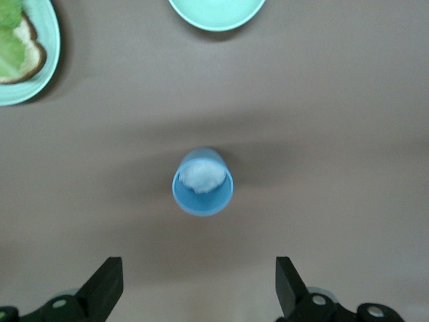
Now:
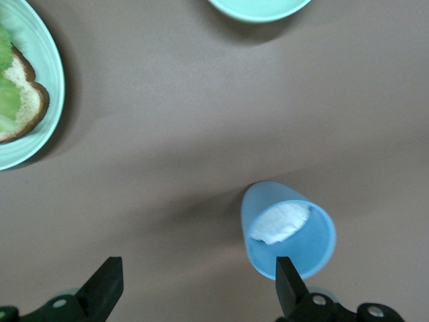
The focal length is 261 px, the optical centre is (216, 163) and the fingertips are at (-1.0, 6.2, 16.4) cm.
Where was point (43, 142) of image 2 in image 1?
[39, 90]
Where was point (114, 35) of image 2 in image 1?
[103, 14]
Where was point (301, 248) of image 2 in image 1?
[214, 198]
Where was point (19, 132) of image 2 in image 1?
[20, 78]
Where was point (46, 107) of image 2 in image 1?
[43, 62]
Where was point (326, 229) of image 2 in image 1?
[229, 188]
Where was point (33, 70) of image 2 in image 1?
[36, 31]
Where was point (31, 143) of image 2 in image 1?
[28, 88]
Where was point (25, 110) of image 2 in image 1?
[26, 62]
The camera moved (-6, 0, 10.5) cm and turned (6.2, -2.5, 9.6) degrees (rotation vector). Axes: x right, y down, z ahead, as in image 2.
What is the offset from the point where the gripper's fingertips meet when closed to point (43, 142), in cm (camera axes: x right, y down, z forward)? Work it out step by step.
In image 1: (39, 90)
Lens distortion: small
With the camera's turn undone = (39, 90) rotated by (-6.2, 2.5, -9.6) degrees = (51, 149)
Shift in x = 51 - 43 = 8 px, too small to triangulate
Estimated depth: about 27.6 cm
Right of the camera: about -18.5 cm
Down from the camera: about -2.3 cm
From the fingertips = (right, down, depth) - fingertips = (-18.5, -2.3, 27.6) - (-1.0, 6.2, 16.4) = (-17.5, -8.5, 11.2) cm
Between the fingers? no
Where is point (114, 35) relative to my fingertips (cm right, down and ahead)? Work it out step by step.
In image 1: (103, 14)
Lens distortion: small
With the camera's turn undone = (103, 14) rotated by (-6.2, 2.5, -9.6) degrees = (102, 70)
Shift in y = 70 - 35 = 35 px
Pixels from centre = 70 - 163 = -93 px
Depth = (focal length * move down - pixels from centre * move ahead) / shift = (261 * 0 - (-93) * 10.5) / 35 = (0 - (-976.5)) / 35 = 976.5 / 35 = 27.9 cm
Right of the camera: about -11.0 cm
Down from the camera: about -13.9 cm
From the fingertips = (right, down, depth) - fingertips = (-11.0, -13.9, 27.9) - (-1.0, 6.2, 16.4) = (-10.0, -20.1, 11.5) cm
Between the fingers? no
